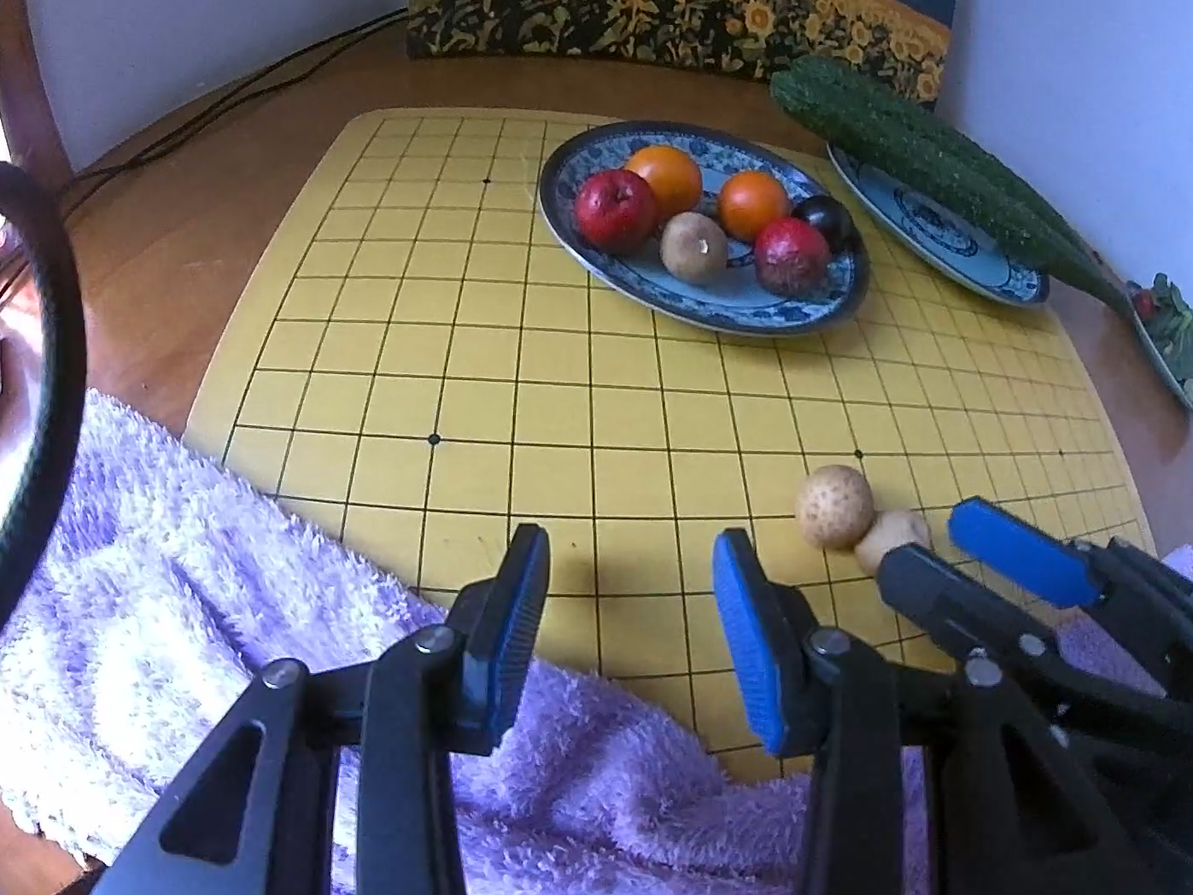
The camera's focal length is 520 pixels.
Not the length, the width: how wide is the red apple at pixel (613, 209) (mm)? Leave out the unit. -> 30
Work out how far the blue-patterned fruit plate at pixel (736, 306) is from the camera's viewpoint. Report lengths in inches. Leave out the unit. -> 7.6
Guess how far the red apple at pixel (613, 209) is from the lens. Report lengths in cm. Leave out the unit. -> 17.3
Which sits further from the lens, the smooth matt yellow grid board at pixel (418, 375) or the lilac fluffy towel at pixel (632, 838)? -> smooth matt yellow grid board
